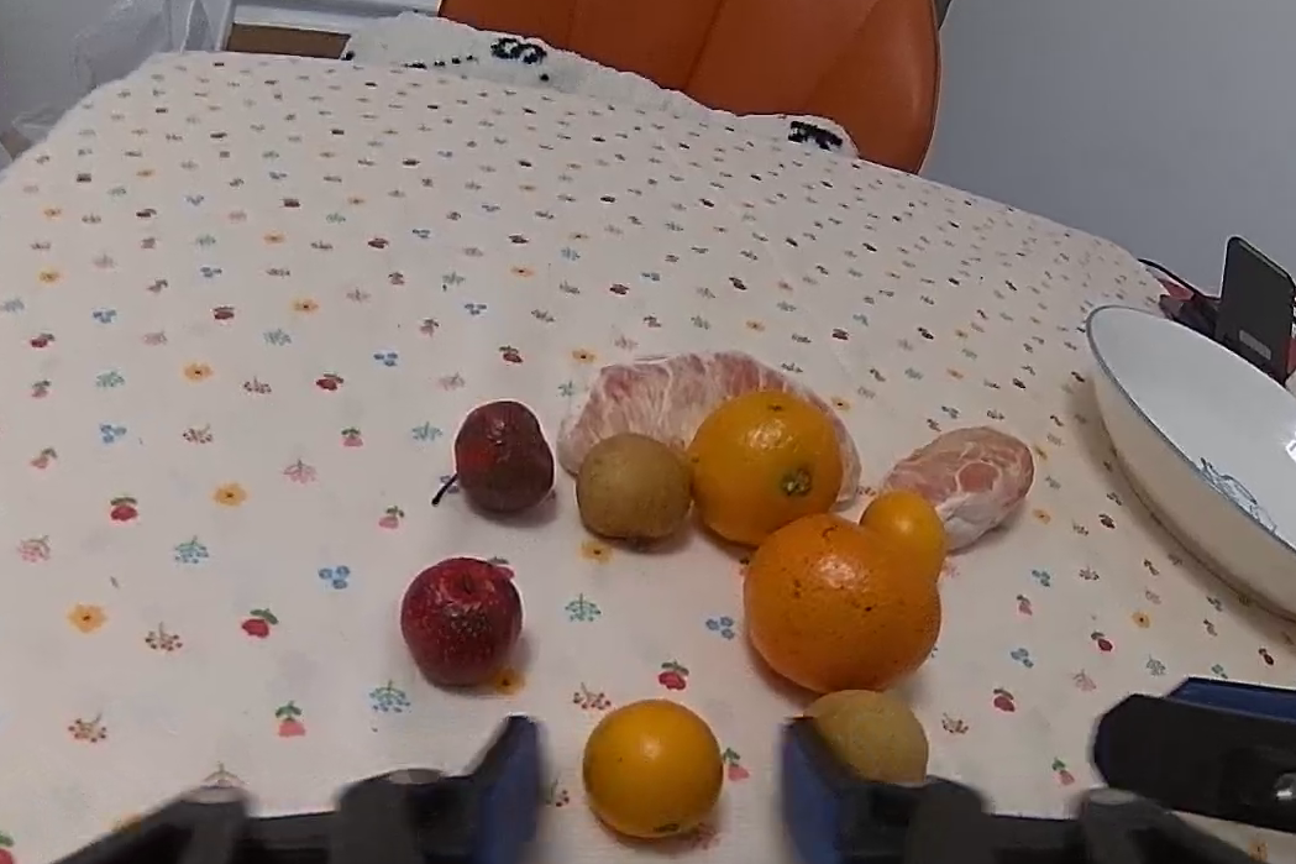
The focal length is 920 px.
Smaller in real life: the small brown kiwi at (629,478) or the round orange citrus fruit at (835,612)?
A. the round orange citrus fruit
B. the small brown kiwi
B
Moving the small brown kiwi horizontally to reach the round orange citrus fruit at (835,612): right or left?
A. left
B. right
B
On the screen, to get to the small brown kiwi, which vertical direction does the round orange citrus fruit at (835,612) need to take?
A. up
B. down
A
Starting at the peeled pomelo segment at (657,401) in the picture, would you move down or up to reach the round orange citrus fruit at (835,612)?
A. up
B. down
B
